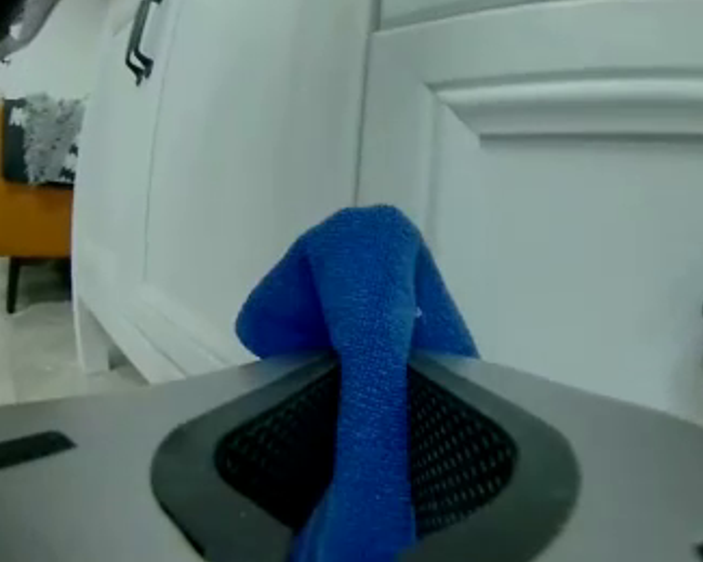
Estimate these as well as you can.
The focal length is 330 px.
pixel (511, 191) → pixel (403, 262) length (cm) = 4.6
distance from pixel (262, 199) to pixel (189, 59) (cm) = 17.4
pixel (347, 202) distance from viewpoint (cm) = 13.8
